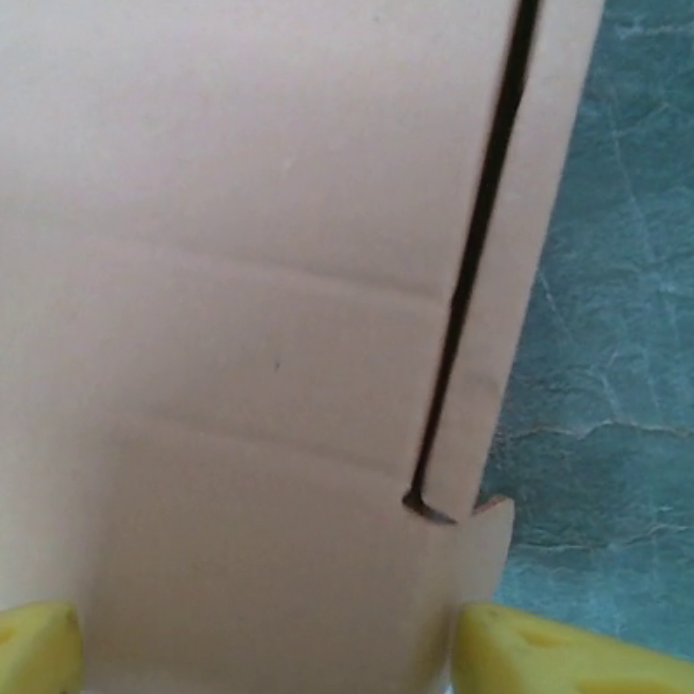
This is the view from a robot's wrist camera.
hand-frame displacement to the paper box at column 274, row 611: Right by 0.1 centimetres, then up by 1.0 centimetres, then back by 0.5 centimetres.
